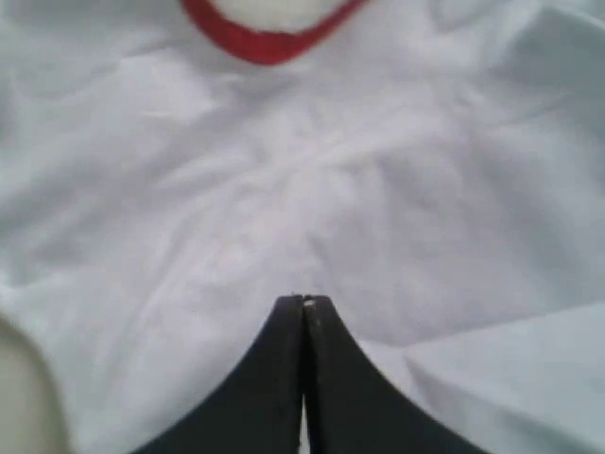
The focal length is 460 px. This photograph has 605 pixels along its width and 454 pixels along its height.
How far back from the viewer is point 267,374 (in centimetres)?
8.0

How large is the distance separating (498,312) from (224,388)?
0.12 m

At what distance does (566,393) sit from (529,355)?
0.62 inches

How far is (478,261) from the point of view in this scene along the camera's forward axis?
16.6cm

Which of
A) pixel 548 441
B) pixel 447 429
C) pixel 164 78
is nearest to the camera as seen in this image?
pixel 447 429

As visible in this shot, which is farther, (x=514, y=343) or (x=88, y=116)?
(x=88, y=116)

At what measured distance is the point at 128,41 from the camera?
22.2 cm

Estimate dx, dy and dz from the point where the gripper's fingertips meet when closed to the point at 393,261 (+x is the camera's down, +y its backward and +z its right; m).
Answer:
(-0.011, -0.056, 0.033)

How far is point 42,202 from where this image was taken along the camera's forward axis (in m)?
0.23

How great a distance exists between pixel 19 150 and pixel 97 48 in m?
0.06

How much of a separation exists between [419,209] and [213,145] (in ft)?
0.30

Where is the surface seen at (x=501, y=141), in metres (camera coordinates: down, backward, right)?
(-0.023, -0.168, 0.072)

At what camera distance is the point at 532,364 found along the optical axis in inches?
6.25

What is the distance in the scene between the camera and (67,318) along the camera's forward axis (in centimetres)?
21.5

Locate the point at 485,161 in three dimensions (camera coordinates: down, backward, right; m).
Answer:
(-0.016, -0.169, 0.067)

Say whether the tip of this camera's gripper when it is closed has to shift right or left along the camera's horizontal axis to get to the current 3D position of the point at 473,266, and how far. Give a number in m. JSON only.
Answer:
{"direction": "right", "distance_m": 0.060}

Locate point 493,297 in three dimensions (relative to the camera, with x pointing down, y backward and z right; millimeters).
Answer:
(32, -164, 68)

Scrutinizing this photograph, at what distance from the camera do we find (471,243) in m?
0.17

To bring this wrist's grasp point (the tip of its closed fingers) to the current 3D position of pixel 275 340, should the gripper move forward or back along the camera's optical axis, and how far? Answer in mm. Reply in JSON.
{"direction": "back", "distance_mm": 28}

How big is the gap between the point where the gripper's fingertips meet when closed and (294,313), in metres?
0.02

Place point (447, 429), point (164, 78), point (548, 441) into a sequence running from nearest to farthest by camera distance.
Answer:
point (447, 429)
point (548, 441)
point (164, 78)

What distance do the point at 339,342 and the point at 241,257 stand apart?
0.353ft

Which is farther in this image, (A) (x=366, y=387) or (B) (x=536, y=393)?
(B) (x=536, y=393)

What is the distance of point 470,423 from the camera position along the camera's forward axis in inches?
6.41

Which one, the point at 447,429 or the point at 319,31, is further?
the point at 319,31

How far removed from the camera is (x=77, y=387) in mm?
210

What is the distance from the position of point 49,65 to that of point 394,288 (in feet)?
0.65
